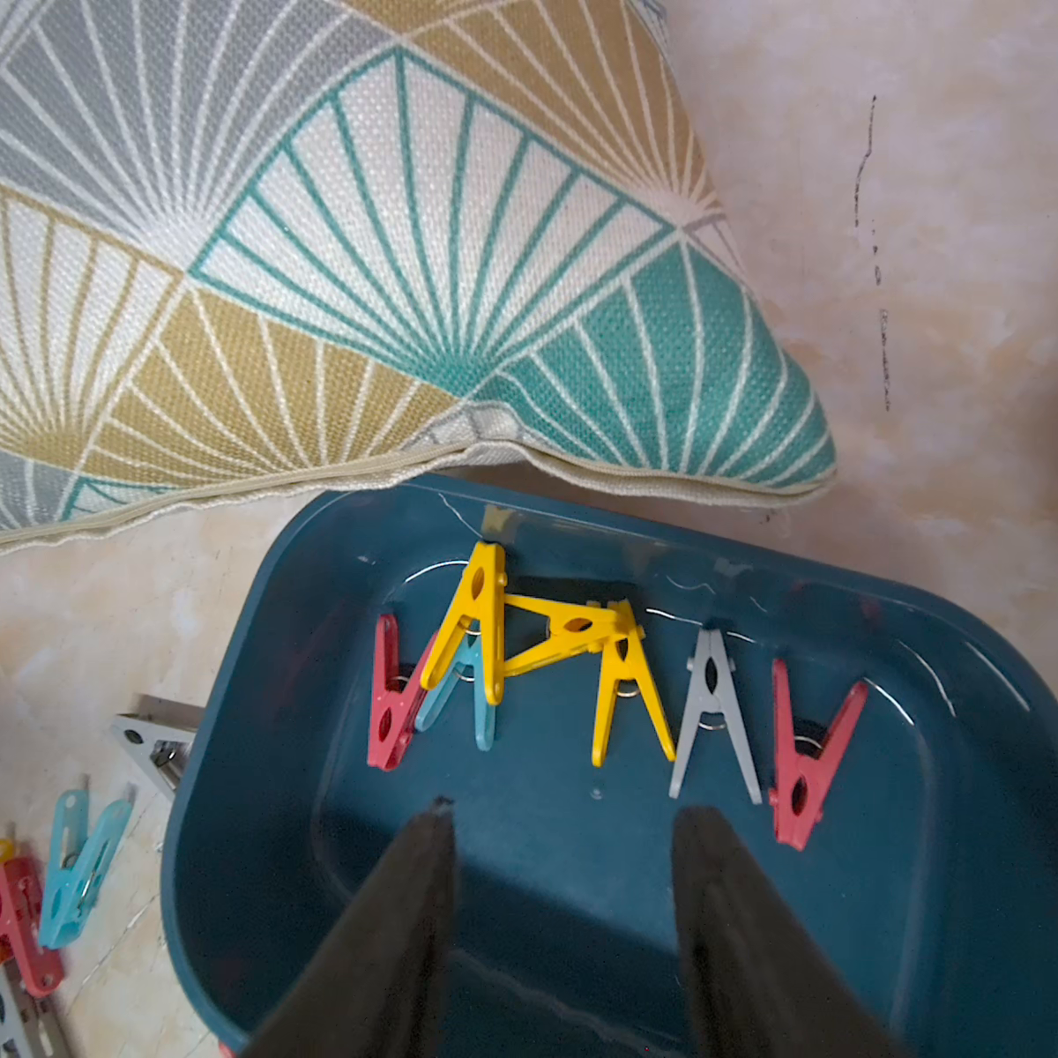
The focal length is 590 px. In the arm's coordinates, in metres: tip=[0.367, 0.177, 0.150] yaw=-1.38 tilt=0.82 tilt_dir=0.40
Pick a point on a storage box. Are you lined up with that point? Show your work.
Storage box: pixel (987, 733)
Going straight down, the gripper lands at: (636, 794)
Offset right in the picture ~ 0.105 m
Offset up in the picture ~ 0.020 m
Picture right, in the arm's axes = (cos(yaw), sin(yaw)) = (cos(-1.38), sin(-1.38)) = (0.190, -0.982)
Picture up, in the arm's axes = (-sin(yaw), cos(yaw)) = (0.982, 0.190)
Move = offset right * picture right + offset up * picture up = 0.105 * (0.190, -0.982) + 0.020 * (0.982, 0.190) = (0.040, -0.099) m
Target = tip + move = (0.367, 0.177) + (0.040, -0.099) = (0.407, 0.078) m
Length of the move = sqrt(0.040**2 + (-0.099)**2) = 0.107 m
Lined up (within 0.02 m)? 0.107 >= 0.02, so no
